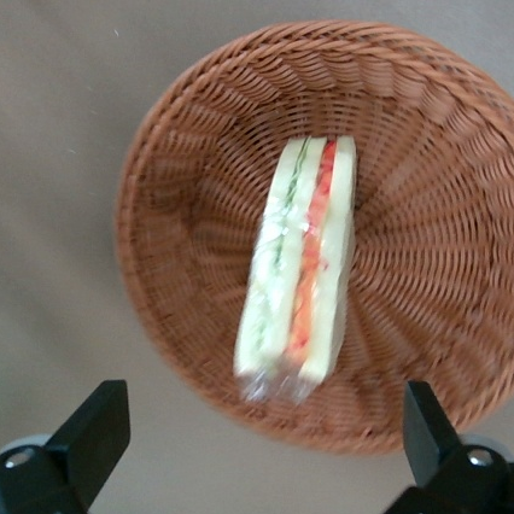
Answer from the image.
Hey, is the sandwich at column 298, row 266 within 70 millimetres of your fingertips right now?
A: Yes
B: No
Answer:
B
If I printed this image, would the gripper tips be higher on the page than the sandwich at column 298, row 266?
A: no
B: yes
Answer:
A
